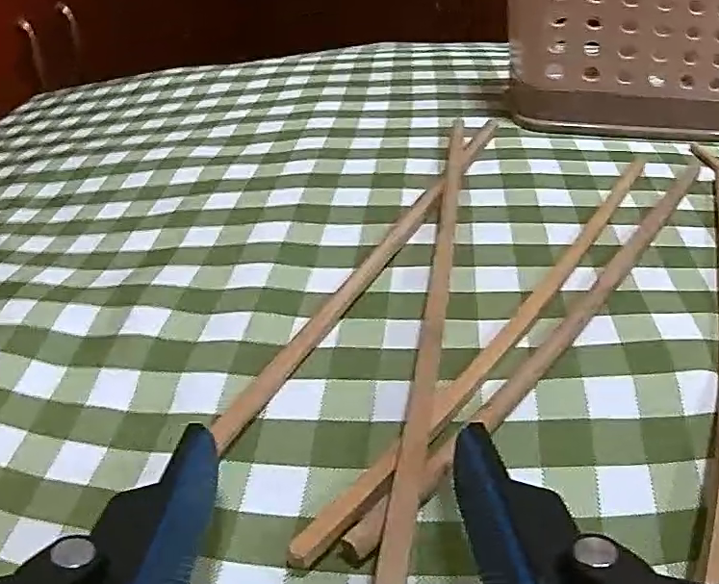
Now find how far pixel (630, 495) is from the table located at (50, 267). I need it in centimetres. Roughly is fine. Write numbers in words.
Twenty-three centimetres.
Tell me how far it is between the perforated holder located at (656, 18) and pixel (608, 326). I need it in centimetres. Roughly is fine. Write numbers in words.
Eighteen centimetres.
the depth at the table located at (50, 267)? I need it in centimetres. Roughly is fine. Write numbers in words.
Twenty-three centimetres.
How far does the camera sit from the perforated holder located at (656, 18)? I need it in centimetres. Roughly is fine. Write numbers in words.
Twenty-five centimetres.
